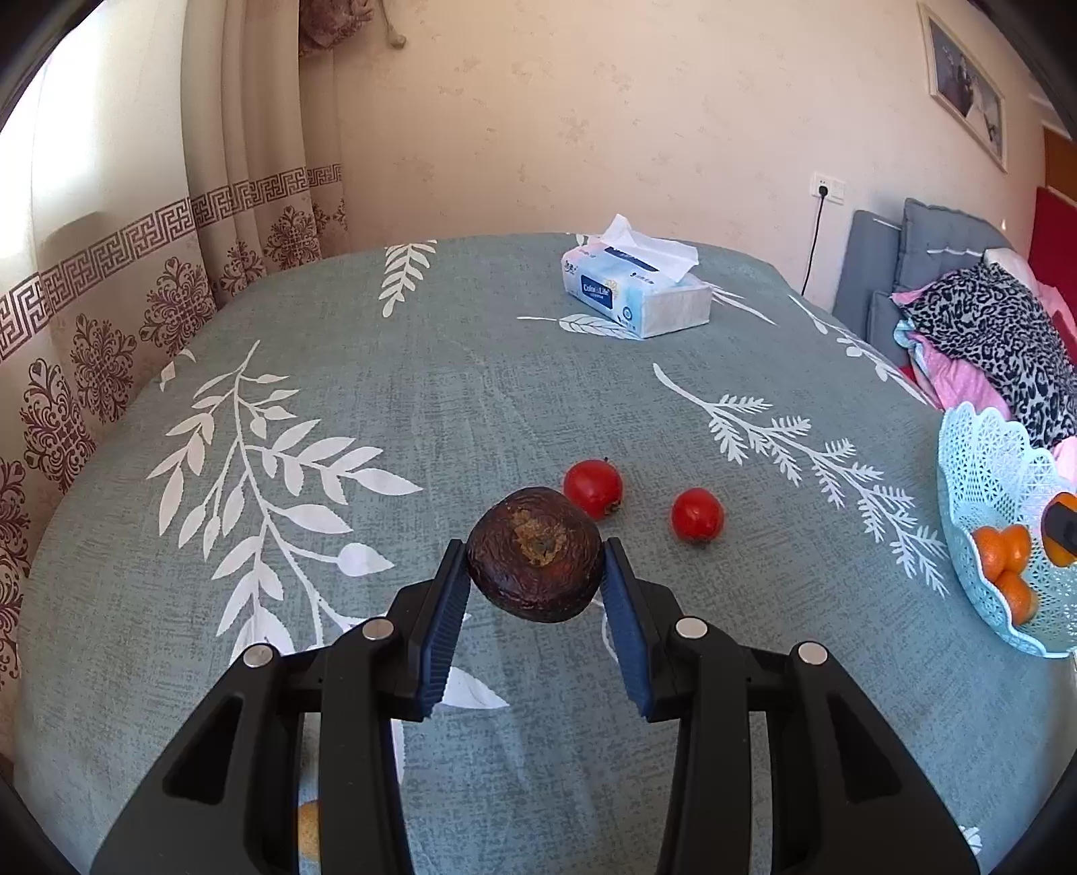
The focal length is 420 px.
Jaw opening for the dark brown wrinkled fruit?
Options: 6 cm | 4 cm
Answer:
4 cm
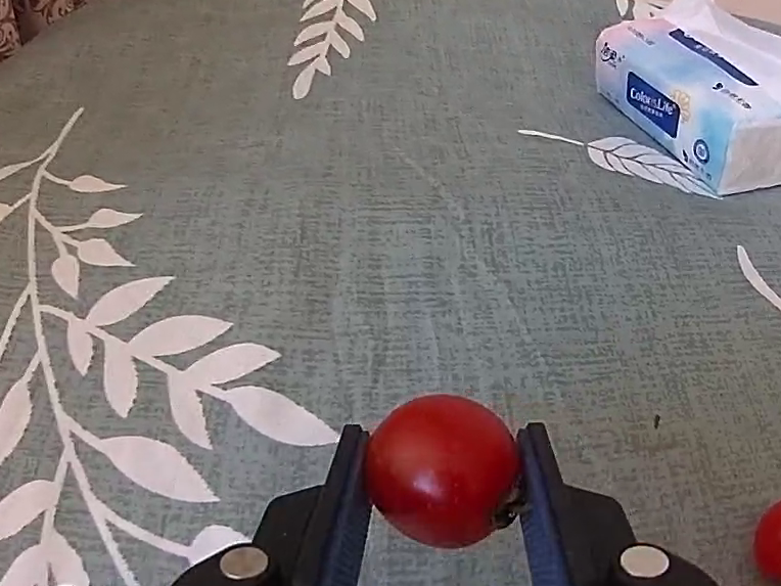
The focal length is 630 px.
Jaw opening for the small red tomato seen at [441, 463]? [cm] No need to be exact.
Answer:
3 cm
